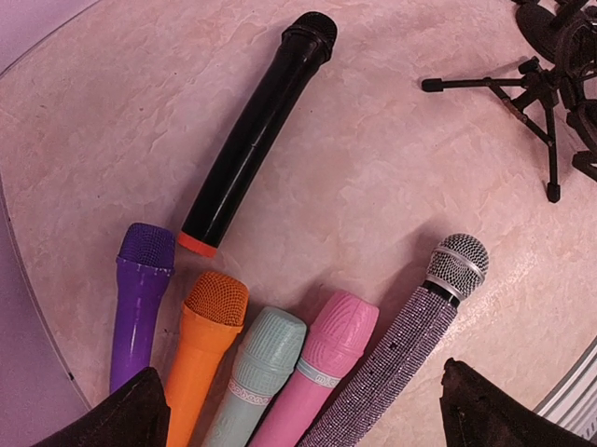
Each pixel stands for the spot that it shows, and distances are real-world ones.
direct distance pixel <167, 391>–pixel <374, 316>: 172 millimetres
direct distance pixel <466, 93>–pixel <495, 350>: 266 millimetres
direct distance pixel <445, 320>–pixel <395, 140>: 166 millimetres
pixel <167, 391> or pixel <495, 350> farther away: Pixel <495, 350>
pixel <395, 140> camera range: 291 millimetres
